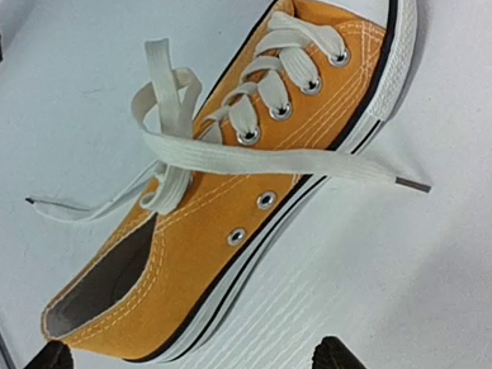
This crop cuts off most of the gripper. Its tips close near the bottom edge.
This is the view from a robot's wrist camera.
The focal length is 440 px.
camera image wise should i go up or down to be aiming at the shoe at pixel 311,84
Answer in a sentence.
=> Aiming the end effector at the shoe at pixel 311,84 requires, in the camera image, a move up.
Sideways, where's the shoe at pixel 311,84 compared to the fingertips? A rough figure will do. Answer in a sentence.
=> Relative to the jaws, the side-to-side position of the shoe at pixel 311,84 is 5 centimetres right.
Ignoring left-right and up-down, how far ahead of the fingers along the approach axis is the shoe at pixel 311,84? A rough figure will do. Answer in a sentence.
=> Along the tool axis, the shoe at pixel 311,84 sits beyond the tool tip by 11 centimetres.
Distance the end effector must still advance to draw even with the sole at pixel 209,316? A rough figure will do. Answer in a sentence.
=> Projected onto the approach axis, the distance from the fingertips to the sole at pixel 209,316 comes to 8 centimetres.
